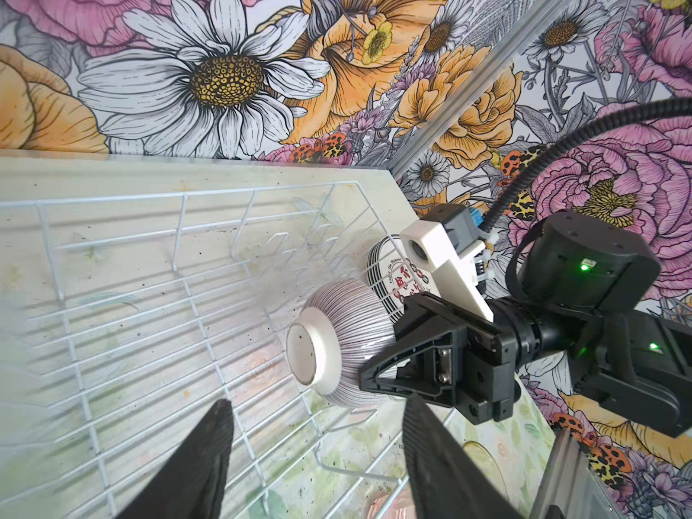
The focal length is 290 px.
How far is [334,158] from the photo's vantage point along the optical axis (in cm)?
71.0

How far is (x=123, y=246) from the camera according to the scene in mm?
331

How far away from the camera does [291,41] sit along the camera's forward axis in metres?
0.40

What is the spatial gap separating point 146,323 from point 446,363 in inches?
12.16

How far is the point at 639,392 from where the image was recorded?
0.23 metres

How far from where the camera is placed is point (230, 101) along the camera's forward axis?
42.5 cm

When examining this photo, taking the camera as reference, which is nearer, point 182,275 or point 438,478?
point 438,478

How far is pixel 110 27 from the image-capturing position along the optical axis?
27.8 cm

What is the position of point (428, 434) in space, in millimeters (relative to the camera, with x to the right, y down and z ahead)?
(21, 44, 82)

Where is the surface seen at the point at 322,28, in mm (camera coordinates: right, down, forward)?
(-35, -311, 409)

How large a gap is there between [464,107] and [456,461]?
2.721 ft

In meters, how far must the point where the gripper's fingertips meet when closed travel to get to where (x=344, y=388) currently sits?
0.15

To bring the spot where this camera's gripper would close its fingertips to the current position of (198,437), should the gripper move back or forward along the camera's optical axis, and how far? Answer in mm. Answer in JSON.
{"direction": "back", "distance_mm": 20}

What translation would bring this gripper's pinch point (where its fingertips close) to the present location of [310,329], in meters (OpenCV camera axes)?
(-0.021, 0.005, 0.141)

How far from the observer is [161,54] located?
324 millimetres

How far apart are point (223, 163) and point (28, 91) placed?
24.6 cm

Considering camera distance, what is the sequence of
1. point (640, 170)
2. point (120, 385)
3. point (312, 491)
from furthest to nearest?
1. point (640, 170)
2. point (312, 491)
3. point (120, 385)

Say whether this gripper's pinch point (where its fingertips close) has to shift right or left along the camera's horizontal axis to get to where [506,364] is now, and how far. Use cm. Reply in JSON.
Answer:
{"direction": "right", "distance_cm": 11.9}

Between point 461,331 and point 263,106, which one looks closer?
point 461,331

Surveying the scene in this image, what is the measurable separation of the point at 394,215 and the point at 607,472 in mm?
692

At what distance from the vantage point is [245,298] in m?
0.39

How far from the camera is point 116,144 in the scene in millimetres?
385

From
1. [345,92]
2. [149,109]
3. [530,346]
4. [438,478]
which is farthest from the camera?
[345,92]

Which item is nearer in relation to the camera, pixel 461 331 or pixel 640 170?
pixel 461 331

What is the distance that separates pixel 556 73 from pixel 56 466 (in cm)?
93.5

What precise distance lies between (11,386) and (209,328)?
169 mm

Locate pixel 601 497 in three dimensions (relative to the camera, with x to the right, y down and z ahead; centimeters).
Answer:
(53.0, 46.4, 68.1)
